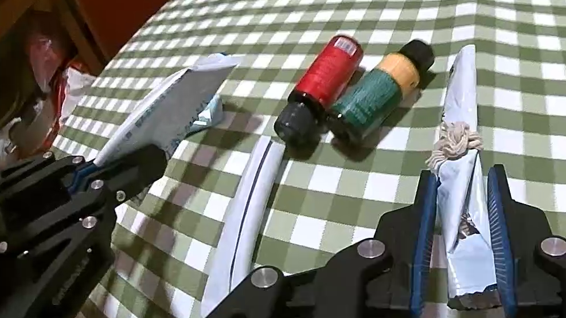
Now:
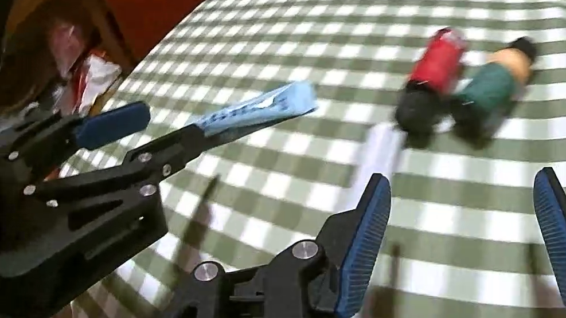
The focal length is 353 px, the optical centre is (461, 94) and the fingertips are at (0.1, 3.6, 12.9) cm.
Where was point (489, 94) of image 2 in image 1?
[362, 105]
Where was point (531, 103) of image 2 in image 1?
[419, 110]
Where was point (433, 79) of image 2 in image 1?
[316, 89]
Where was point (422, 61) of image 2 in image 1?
[309, 71]
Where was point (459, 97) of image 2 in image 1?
[333, 108]
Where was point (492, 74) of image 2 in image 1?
[372, 82]
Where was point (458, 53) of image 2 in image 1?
[352, 59]
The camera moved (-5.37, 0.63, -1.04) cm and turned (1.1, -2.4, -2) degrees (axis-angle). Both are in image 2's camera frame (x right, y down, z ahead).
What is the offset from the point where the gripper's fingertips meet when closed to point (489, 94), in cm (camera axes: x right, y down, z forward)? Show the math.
Match in image 1: (362, 105)
Lens distortion: small
Without the rotation = (362, 105) rotated by (-1.1, 2.4, 2) degrees = (377, 108)
Parallax in x = 377 - 489 = -112 px
Pixels from centre = 377 - 461 = -84 px
Depth = (focal length * move right - pixels from centre * move ahead) / parallax = (353 * (-5.37) - (-84) * (-1.04)) / (-112) = (-1895.61 - 87.36) / (-112) = -1982.97 / (-112) = 17.7 cm
Right of the camera = (x - centre x) * depth / focal length = (489 - 461) * 17.7 / 353 = 1.4 cm
Down from the camera = (y - centre y) * depth / focal length = (94 - 94) * 17.7 / 353 = 0.0 cm
From the fingertips = (right, down, depth) - fingertips = (1.4, 0.0, 17.7) - (0.1, 3.6, 12.9) = (1.3, -3.6, 4.8) cm
Between the fingers? no
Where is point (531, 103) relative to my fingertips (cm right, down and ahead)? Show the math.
Match in image 1: (419, 110)
Lens distortion: small
Without the rotation = (419, 110) rotated by (-1.1, 2.4, 2) degrees = (433, 116)
Parallax in x = 433 - 531 = -98 px
Pixels from centre = 433 - 461 = -28 px
Depth = (focal length * move right - pixels from centre * move ahead) / parallax = (353 * (-5.37) - (-28) * (-1.04)) / (-98) = (-1895.61 - 29.12) / (-98) = -1924.73 / (-98) = 19.6 cm
Right of the camera = (x - centre x) * depth / focal length = (531 - 461) * 19.6 / 353 = 3.9 cm
Down from the camera = (y - centre y) * depth / focal length = (103 - 94) * 19.6 / 353 = 0.5 cm
From the fingertips = (right, down, depth) - fingertips = (3.9, 0.5, 19.6) - (0.1, 3.6, 12.9) = (3.8, -3.1, 6.7) cm
Between the fingers? no
